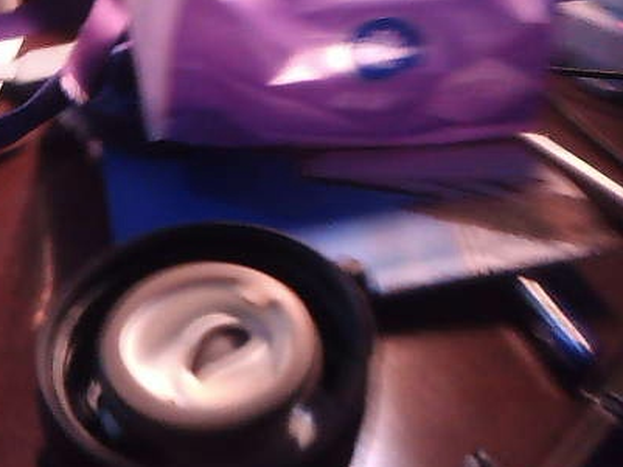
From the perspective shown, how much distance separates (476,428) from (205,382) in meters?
0.08

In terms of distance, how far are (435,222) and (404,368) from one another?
0.05 m

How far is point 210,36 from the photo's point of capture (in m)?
0.20

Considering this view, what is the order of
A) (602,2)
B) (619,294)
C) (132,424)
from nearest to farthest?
(132,424)
(619,294)
(602,2)

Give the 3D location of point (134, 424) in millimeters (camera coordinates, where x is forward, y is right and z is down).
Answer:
(122, -30, 33)

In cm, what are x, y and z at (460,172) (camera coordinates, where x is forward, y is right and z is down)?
(23.7, 4.9, -2.0)

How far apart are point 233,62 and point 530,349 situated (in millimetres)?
116

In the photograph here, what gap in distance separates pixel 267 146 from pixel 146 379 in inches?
5.00

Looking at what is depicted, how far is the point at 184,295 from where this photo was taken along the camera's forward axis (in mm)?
143

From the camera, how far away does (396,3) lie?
0.22 metres

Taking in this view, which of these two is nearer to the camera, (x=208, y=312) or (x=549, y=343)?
(x=208, y=312)

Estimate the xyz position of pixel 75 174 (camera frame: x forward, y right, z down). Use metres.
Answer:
(0.240, -0.082, -0.020)

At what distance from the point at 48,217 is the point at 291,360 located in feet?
0.40

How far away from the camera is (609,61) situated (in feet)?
1.10

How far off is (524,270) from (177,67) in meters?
0.12

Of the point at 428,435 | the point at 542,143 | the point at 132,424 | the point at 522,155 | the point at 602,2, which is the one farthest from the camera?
the point at 602,2

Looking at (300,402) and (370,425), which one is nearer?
(300,402)

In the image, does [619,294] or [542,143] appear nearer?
[619,294]

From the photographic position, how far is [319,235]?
0.21 m

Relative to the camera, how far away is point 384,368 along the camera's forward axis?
19.0cm

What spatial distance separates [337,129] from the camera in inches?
8.74

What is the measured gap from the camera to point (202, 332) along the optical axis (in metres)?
0.14

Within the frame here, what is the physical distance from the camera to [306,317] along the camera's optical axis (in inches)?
5.52
